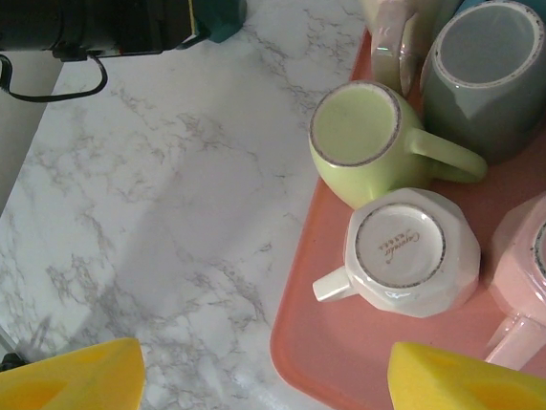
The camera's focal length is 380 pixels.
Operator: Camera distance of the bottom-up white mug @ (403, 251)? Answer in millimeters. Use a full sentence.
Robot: The bottom-up white mug @ (403, 251) sits 200 mm from the camera.
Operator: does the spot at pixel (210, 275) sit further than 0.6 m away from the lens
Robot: no
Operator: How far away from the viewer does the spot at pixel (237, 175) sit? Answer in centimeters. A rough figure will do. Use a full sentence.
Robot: The distance between the lens and the spot at pixel (237, 175) is 39 cm.
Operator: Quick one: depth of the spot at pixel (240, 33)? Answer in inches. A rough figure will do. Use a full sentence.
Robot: The z-distance from the camera to the spot at pixel (240, 33) is 17 in.
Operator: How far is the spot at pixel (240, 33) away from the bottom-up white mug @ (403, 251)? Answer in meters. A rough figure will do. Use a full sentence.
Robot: The Euclidean distance from the spot at pixel (240, 33) to the bottom-up white mug @ (403, 251) measures 0.34 m.
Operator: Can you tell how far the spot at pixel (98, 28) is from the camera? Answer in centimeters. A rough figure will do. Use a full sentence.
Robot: In camera coordinates, the spot at pixel (98, 28) has a depth of 27 cm.
